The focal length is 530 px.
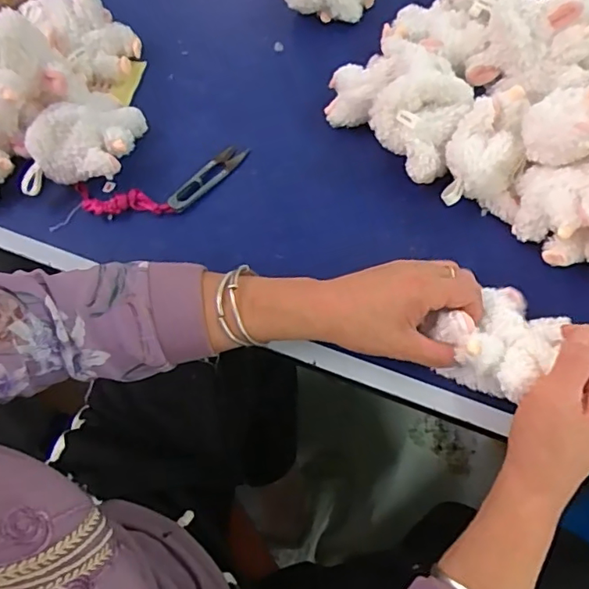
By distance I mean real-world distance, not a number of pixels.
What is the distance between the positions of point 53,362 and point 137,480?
0.170 metres

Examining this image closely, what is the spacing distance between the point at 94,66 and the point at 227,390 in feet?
1.277

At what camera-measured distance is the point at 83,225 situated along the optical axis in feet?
1.695

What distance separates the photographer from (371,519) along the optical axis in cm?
92.4

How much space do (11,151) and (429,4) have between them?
1.559 ft

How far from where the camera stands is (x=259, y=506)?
73.9 cm

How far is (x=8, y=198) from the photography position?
1.704ft

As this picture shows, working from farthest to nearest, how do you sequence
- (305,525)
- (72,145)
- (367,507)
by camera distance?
(367,507)
(305,525)
(72,145)

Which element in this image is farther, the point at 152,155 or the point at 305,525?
the point at 305,525

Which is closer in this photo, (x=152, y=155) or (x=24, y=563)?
(x=24, y=563)

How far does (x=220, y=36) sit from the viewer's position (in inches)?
24.47

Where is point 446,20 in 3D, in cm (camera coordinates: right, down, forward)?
(15.9, -28.6, 55.4)

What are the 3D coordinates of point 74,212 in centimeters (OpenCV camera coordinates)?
(-21.6, -8.0, 51.9)

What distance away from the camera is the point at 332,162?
21.54 inches

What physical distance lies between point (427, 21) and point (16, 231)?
47.4 cm

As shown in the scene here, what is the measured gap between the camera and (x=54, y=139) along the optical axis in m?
0.497

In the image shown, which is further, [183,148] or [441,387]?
[183,148]

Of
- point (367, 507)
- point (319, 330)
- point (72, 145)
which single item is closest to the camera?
point (319, 330)

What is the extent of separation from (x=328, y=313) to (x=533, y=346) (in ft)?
0.506

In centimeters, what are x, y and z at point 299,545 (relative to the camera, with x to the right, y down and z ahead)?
(0.7, 34.9, 73.9)

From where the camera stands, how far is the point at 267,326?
42.1 centimetres

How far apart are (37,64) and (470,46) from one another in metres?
0.428

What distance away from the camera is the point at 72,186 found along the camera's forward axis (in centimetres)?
52.7
